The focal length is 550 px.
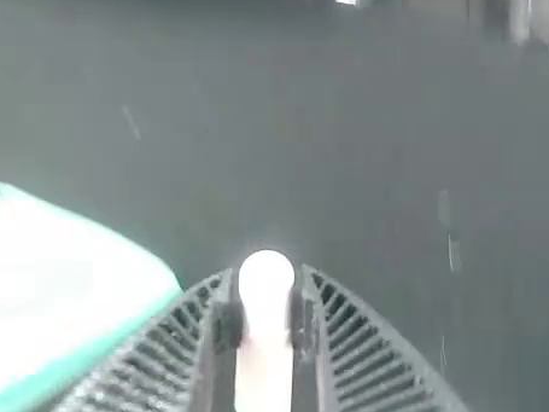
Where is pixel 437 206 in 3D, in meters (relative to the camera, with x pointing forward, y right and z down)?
(0.362, 0.109, 0.000)

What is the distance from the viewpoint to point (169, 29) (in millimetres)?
471

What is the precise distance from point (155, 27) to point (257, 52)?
0.311ft

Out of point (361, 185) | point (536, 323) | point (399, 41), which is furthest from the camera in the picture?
point (399, 41)

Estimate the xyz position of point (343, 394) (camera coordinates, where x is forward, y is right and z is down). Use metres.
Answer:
(0.093, 0.012, 0.032)

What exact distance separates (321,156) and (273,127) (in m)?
0.045

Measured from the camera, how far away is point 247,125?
410 mm

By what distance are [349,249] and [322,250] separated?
0.056 feet

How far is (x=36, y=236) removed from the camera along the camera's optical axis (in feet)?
1.201

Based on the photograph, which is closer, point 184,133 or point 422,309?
point 422,309

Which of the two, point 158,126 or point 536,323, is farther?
point 158,126

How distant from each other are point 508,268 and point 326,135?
6.08 inches

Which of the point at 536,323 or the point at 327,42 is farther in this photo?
the point at 327,42

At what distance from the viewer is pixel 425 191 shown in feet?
1.209

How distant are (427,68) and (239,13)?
6.62 inches

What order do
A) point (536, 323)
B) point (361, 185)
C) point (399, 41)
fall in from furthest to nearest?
point (399, 41)
point (361, 185)
point (536, 323)

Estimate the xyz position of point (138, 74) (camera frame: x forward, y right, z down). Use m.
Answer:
(0.446, -0.109, -0.105)

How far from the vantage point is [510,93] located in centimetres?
41.1

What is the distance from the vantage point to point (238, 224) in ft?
1.193

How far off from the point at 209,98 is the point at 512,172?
0.229 metres

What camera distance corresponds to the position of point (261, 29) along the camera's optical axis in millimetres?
464

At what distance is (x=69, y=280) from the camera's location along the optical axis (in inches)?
13.63

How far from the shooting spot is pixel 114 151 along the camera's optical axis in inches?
15.92
